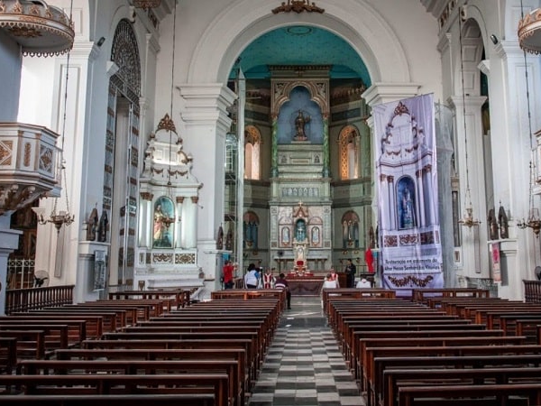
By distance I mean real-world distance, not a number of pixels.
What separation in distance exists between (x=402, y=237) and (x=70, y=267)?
22.6ft

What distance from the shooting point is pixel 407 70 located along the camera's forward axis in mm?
15680

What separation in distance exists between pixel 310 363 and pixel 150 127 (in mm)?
10761

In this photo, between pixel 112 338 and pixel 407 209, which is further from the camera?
pixel 407 209

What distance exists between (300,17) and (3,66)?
1073 cm

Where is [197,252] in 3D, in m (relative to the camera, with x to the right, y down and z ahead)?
(-2.01, 1.35, 14.94)

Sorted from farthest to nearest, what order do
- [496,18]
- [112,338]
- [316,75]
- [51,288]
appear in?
[316,75]
[496,18]
[51,288]
[112,338]

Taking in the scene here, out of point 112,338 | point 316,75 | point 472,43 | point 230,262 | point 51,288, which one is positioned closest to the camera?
point 112,338

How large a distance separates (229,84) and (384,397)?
1890 cm

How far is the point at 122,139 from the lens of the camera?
13496 mm

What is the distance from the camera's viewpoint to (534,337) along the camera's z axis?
5.54 metres

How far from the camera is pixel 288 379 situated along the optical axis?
511 centimetres

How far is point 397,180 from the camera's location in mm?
12341

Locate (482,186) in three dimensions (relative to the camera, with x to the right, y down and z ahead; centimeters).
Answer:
(542, -43, 1354)

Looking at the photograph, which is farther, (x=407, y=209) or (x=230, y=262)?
(x=230, y=262)

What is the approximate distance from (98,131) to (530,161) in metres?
8.39

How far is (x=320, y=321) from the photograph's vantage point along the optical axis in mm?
10238

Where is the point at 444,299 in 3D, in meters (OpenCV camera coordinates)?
(2.94, 1.62, 8.97)

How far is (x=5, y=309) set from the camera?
7865mm

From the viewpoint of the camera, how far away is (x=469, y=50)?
44.8 feet

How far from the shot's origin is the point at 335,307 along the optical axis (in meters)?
7.48

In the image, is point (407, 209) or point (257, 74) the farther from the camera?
point (257, 74)

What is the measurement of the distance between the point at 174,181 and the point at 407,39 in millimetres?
8011
